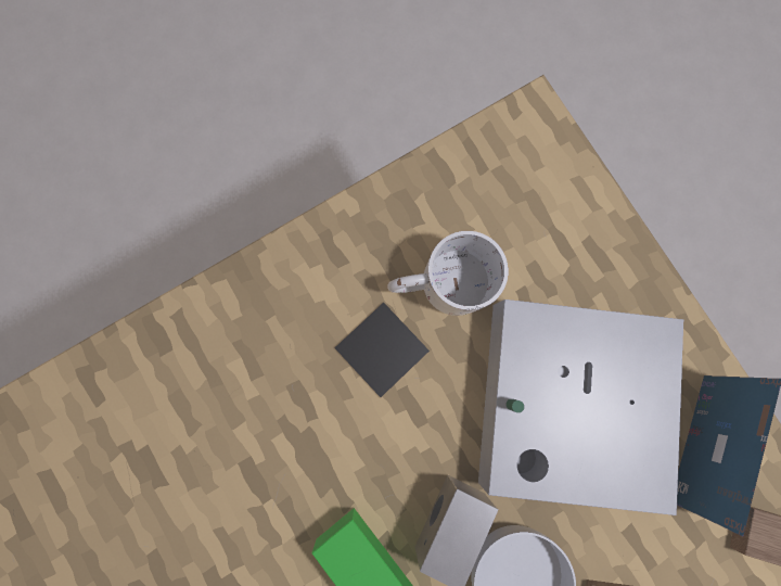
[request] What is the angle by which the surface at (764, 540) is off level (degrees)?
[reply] about 0°
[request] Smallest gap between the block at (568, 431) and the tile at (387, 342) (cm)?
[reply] about 6 cm
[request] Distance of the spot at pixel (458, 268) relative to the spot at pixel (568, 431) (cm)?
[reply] about 19 cm
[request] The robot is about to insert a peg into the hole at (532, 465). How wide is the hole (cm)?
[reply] about 3 cm
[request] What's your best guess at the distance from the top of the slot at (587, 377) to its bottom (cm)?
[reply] about 1 cm
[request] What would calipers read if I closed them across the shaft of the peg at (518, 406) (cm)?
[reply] about 1 cm
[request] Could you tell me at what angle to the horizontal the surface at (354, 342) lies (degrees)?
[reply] about 0°
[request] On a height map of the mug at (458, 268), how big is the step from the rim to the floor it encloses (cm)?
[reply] about 7 cm
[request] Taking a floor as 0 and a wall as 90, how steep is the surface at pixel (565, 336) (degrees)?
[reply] about 0°
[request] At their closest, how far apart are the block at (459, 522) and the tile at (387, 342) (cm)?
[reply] about 10 cm
